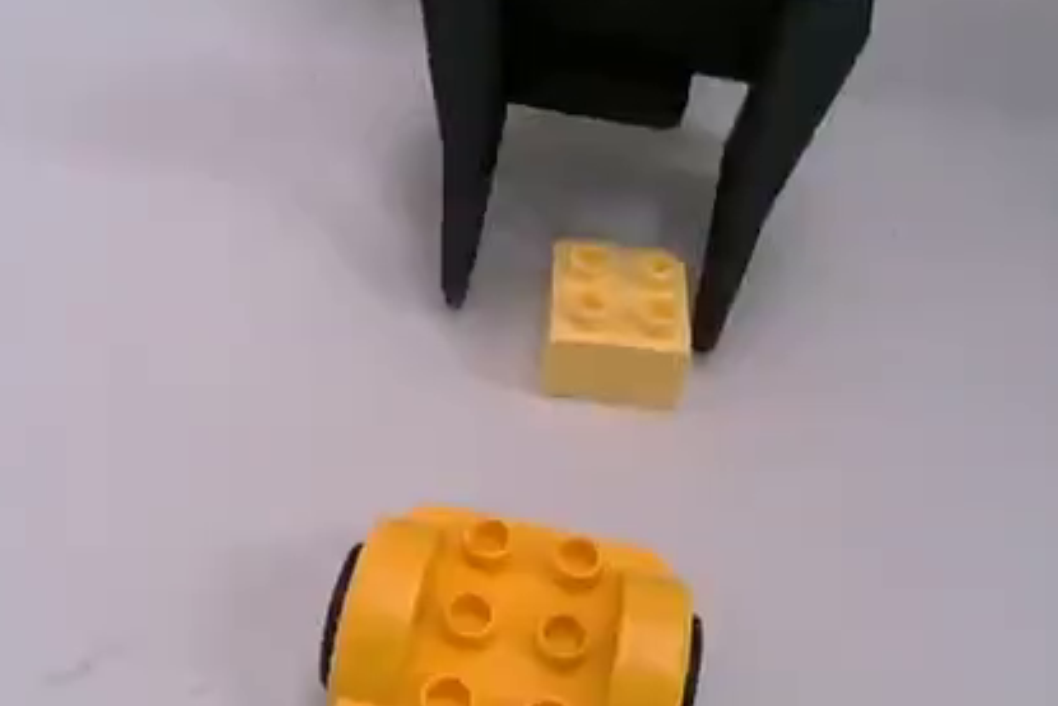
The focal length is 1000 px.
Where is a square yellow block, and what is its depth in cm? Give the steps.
Location: (618, 304)
Edge pixels: (553, 318), (690, 331)
Apparent span = sqrt((690 - 553)**2 + (331 - 318)**2) = 138 px
True span ~ 3.1 cm
Depth = focal length * true span / apparent span = 1000 * 3.1 / 138 = 22.5 cm
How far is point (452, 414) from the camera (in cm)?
22.8
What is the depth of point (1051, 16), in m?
0.399
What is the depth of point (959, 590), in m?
0.208
